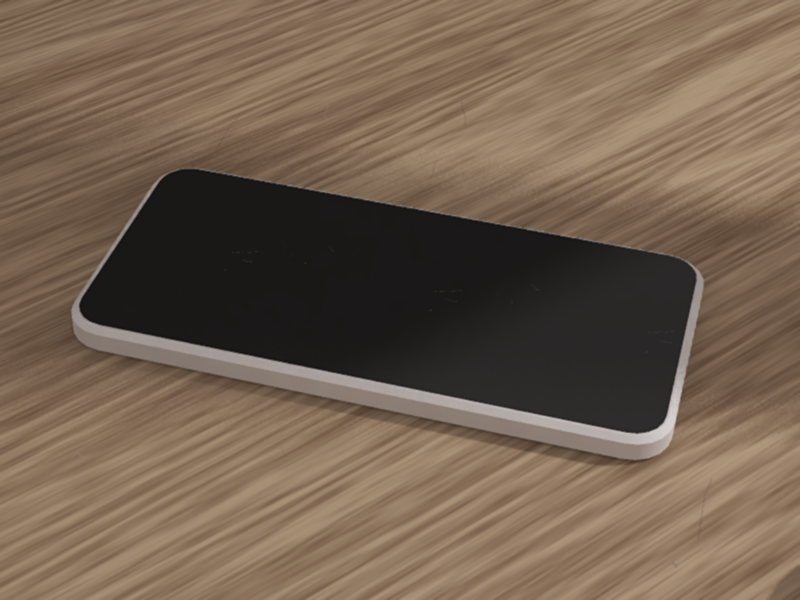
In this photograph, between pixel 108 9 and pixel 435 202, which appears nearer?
pixel 435 202

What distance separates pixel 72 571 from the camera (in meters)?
0.361

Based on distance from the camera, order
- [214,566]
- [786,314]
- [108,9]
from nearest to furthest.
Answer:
[214,566] < [786,314] < [108,9]

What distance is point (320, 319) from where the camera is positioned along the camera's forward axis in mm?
415

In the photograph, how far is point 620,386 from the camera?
399mm

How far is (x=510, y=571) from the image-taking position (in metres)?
0.364

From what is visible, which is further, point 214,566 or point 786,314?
point 786,314

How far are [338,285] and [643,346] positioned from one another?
7.9 centimetres

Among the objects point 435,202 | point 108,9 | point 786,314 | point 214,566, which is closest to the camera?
point 214,566

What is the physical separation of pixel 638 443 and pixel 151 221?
0.145 meters

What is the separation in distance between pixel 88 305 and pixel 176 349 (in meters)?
0.027

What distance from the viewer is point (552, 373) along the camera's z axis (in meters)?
0.402

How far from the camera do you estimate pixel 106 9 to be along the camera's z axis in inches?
21.47

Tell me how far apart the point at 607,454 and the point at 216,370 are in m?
0.097

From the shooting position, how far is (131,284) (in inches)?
16.69

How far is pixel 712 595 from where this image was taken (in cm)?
36.0

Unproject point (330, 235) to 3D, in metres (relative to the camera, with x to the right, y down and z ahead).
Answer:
(-0.018, -0.017, 0.442)

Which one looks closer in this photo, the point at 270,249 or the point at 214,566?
the point at 214,566

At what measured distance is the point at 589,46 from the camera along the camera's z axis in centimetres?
53.5

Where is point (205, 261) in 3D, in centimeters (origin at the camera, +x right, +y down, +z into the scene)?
(-5.0, -1.0, 43.2)

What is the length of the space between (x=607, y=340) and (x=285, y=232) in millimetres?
91

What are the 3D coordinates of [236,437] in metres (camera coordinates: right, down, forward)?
(-0.039, 0.032, 0.394)

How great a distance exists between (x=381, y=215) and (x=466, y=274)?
0.033 meters
